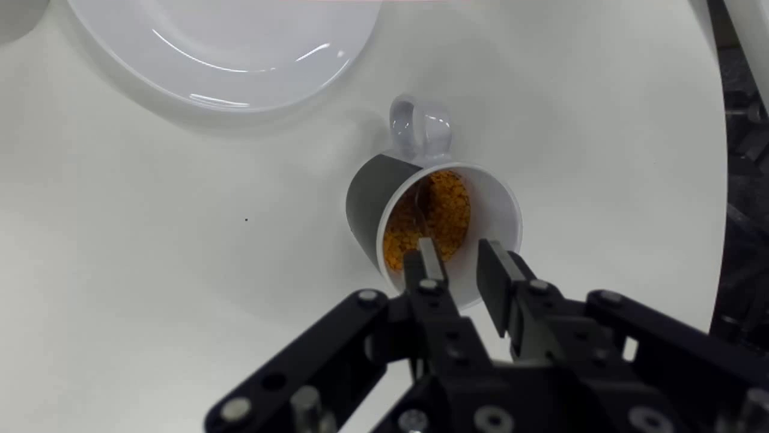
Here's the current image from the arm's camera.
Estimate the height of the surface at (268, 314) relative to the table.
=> 0.000 m.
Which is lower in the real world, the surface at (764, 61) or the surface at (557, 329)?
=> The surface at (764, 61).
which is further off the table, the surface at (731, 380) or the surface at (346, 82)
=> The surface at (731, 380).
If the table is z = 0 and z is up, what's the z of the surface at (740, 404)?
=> 0.248 m.
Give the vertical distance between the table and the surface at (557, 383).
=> 0.237 m.
